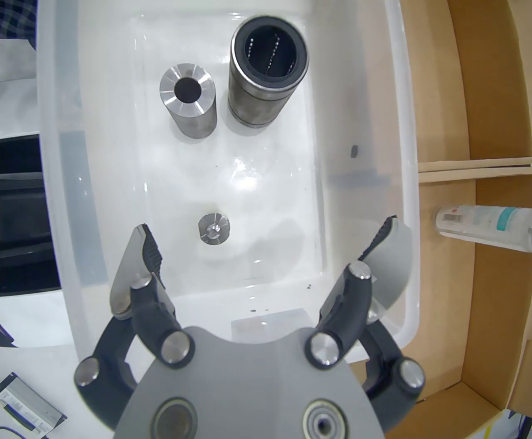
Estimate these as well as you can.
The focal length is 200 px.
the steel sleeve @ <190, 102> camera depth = 13.9 cm
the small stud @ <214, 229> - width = 2.3 cm
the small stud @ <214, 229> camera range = 14.9 cm
